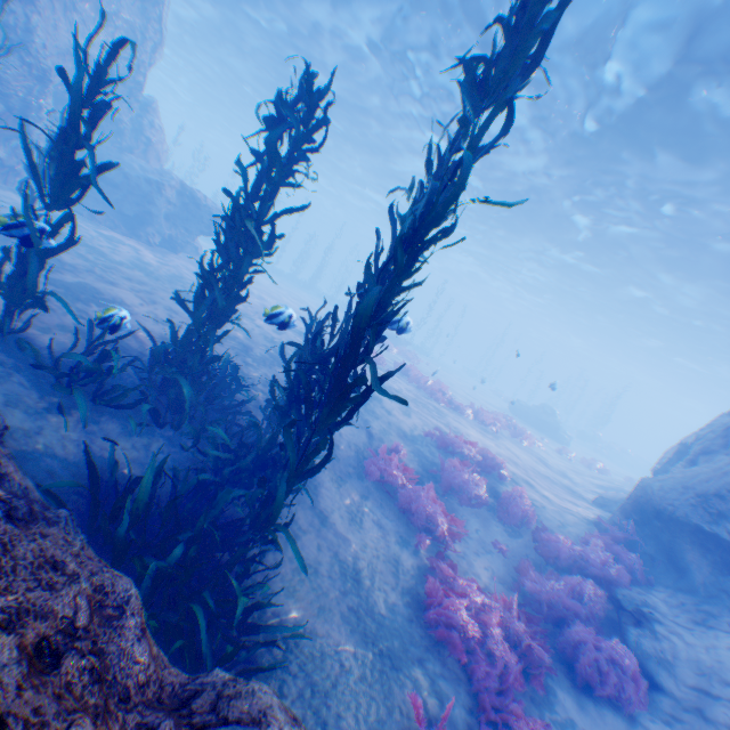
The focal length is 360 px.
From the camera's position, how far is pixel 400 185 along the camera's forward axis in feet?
107

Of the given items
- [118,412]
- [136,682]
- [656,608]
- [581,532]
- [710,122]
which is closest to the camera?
[136,682]

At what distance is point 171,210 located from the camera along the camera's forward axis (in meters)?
16.4

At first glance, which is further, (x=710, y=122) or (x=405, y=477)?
(x=710, y=122)

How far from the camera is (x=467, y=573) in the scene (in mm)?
7574

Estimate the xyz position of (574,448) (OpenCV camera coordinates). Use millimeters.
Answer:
(17329, 6941, 30219)

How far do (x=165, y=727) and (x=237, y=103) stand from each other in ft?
145

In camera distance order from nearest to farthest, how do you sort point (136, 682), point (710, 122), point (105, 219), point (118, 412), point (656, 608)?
1. point (136, 682)
2. point (118, 412)
3. point (656, 608)
4. point (710, 122)
5. point (105, 219)

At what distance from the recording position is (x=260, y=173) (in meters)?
5.59

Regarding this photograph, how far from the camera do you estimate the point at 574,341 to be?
6034cm

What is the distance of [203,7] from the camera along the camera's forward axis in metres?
21.5

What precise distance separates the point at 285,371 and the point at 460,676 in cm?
510

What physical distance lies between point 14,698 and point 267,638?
316 cm

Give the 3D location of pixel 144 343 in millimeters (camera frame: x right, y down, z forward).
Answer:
(-4396, -420, 7270)

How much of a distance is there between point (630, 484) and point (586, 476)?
251 centimetres

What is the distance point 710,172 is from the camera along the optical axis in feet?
44.5

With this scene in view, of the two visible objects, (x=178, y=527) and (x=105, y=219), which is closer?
(x=178, y=527)

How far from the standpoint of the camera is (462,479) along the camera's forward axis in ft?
32.7

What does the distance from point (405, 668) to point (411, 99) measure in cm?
2319

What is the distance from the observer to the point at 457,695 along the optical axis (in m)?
5.04

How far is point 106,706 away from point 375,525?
5.73m

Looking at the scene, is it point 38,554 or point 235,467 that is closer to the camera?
point 38,554

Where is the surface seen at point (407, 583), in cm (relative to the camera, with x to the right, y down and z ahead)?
(76, 389, 650)
